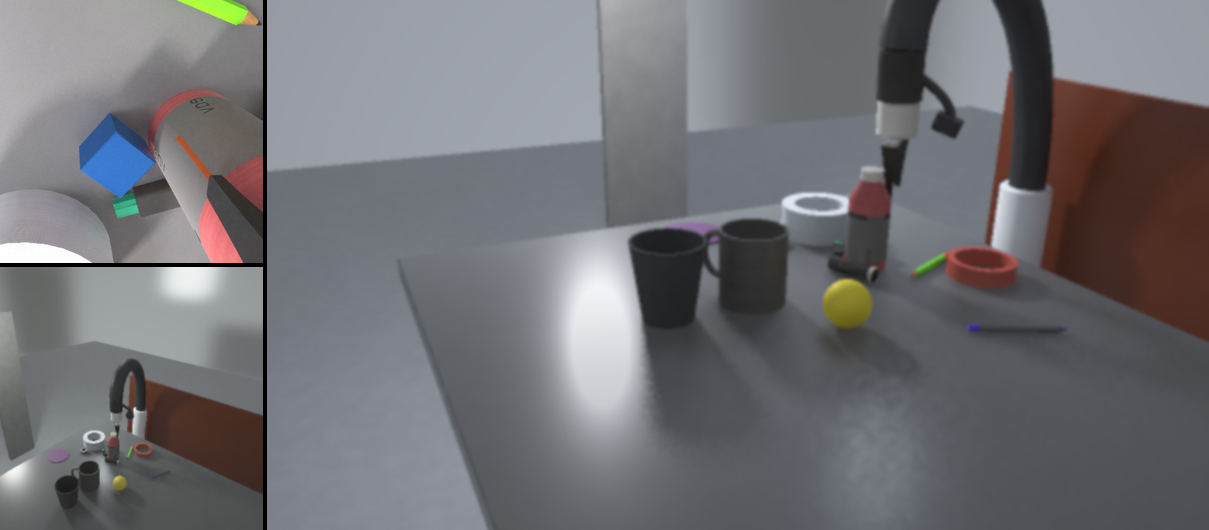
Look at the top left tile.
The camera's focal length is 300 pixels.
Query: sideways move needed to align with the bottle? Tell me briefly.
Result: Roughly 58 millimeters right.
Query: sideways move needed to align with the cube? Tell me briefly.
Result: Roughly 17 millimeters right.
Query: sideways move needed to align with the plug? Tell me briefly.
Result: Roughly 40 millimeters right.
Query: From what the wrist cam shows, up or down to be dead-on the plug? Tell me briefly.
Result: Down, in its own frame.
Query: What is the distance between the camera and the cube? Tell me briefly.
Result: Estimated at 166 millimeters.
